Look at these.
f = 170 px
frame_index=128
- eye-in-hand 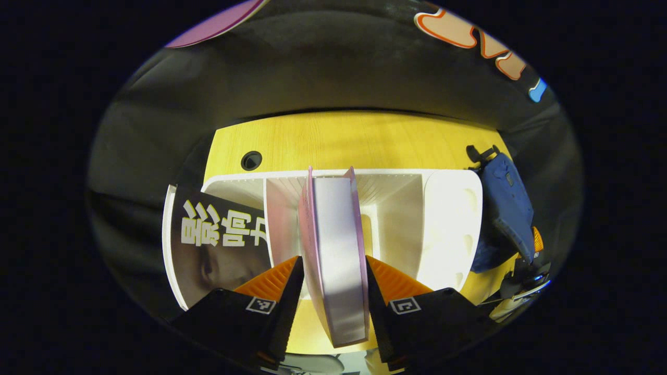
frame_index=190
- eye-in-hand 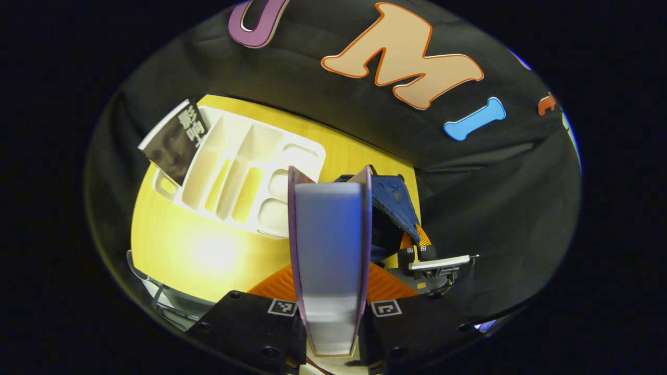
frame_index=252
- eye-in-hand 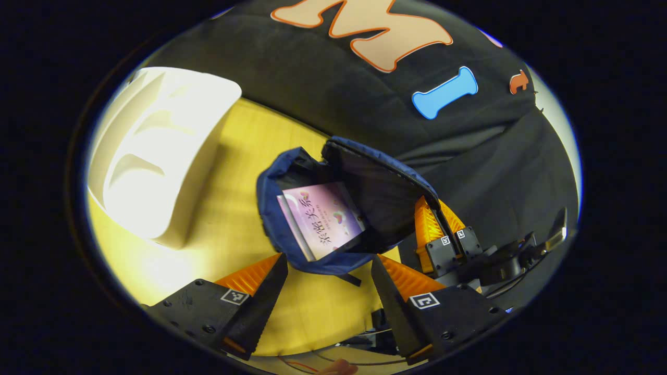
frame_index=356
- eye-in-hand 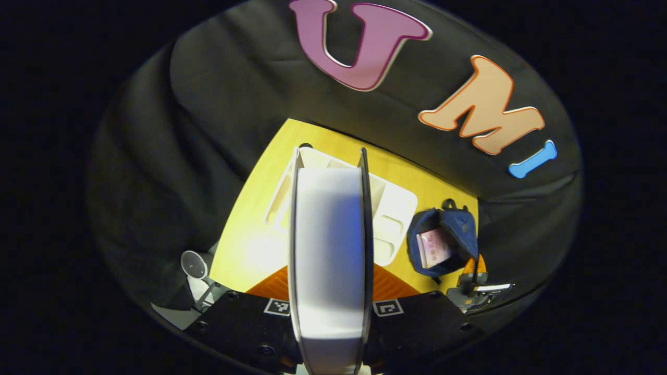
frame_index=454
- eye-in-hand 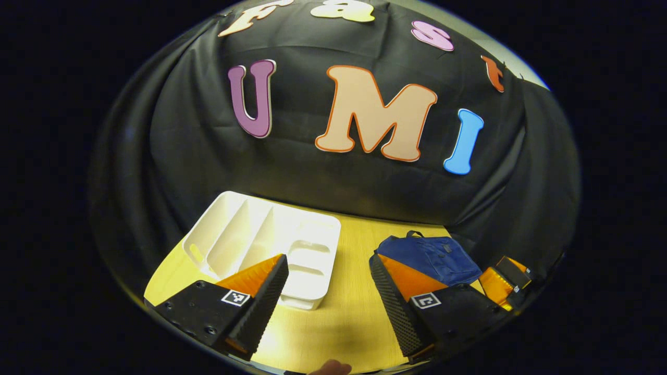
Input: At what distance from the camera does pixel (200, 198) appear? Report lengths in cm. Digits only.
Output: 59.7
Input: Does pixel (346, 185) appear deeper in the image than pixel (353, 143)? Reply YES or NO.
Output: YES
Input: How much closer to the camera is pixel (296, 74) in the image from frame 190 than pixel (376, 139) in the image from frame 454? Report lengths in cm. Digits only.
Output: 15.5
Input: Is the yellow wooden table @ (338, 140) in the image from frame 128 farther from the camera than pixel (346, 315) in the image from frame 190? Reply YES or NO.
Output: YES
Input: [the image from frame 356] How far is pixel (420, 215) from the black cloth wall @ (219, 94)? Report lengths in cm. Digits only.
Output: 88.0
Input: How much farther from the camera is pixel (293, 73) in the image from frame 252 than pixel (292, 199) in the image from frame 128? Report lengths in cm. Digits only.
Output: 5.8
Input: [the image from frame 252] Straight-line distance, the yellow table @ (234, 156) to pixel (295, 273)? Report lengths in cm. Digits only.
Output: 32.3
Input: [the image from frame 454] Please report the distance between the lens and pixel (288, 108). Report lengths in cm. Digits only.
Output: 45.8
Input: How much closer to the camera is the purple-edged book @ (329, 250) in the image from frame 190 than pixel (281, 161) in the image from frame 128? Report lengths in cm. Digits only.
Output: 29.3
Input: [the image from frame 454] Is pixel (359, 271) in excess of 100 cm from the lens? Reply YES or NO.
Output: NO
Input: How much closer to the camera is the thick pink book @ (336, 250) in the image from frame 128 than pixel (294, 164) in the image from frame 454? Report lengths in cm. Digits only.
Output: 48.1
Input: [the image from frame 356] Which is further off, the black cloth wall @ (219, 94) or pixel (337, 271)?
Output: black cloth wall @ (219, 94)
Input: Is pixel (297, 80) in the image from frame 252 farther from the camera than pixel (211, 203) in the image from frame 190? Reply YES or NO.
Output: NO
